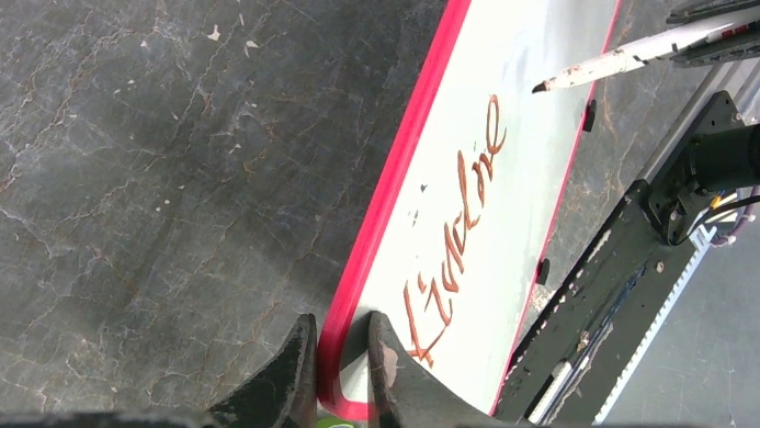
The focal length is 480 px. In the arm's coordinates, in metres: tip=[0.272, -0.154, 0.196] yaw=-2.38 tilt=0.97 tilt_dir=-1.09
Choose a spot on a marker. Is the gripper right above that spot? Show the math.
Marker: at (666, 44)
Where the gripper would land: (241, 301)
Error right in the picture ≈ 0.114 m
Error up in the picture ≈ 0.098 m
Picture right, in the arm's axes = (cos(yaw), sin(yaw)) = (cos(-2.38), sin(-2.38)) = (-0.724, -0.690)
Picture up, in the arm's axes = (-sin(yaw), cos(yaw)) = (0.690, -0.724)
Move = error right × picture right + error up × picture up = 0.114 × (-0.724, -0.690) + 0.098 × (0.690, -0.724) = (-0.015, -0.150) m
Target = tip + move = (0.272, -0.154) + (-0.015, -0.150) = (0.257, -0.304) m
Distance to move = √((-0.015)² + (-0.150)²) = 0.151 m
Lined up (within 0.02 m)? 0.151 ≥ 0.02, so no
